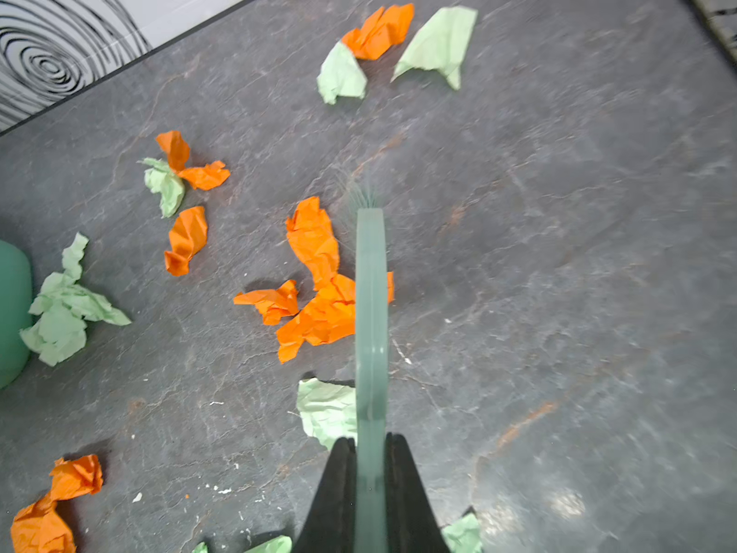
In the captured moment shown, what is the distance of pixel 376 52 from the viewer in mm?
324

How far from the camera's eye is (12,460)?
35.1 cm

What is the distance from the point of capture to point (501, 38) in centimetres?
31.8

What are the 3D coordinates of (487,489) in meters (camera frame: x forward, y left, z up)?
(0.242, -0.093, -0.156)

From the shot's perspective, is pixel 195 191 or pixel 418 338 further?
pixel 195 191

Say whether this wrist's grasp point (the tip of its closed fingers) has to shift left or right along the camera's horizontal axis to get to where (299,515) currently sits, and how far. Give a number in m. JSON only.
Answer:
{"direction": "left", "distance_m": 0.058}

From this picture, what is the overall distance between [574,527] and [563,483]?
0.027 metres

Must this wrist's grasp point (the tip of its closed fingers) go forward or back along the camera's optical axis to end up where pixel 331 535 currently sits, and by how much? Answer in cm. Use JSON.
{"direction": "back", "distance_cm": 3.4}

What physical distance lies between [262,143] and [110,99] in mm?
268

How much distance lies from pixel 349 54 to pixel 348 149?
0.303ft

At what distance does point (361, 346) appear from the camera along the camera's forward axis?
3.55 inches

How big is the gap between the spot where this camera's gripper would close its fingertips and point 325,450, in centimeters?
20.7

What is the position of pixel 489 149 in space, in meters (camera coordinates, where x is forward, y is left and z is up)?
(0.297, -0.116, 0.114)

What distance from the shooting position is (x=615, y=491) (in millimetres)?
224

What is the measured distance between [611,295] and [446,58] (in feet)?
0.847

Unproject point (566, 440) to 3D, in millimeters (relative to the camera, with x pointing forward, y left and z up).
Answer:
(237, -151, -117)

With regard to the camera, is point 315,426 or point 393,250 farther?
point 393,250

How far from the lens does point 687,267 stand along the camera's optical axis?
0.241m

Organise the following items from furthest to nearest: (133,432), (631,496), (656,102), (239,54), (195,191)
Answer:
(239,54) → (195,191) → (133,432) → (656,102) → (631,496)

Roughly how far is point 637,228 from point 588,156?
0.071 metres

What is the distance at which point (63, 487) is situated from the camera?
310 mm

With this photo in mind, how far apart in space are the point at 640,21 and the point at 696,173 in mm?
149

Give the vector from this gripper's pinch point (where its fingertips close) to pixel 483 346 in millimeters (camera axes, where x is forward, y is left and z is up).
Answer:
(169, -99, -6)

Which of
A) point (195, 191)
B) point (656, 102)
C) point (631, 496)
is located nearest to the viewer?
point (631, 496)

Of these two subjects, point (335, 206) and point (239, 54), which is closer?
point (335, 206)

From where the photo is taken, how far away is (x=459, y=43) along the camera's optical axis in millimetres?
310

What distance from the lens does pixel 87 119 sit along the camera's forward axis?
0.439 m
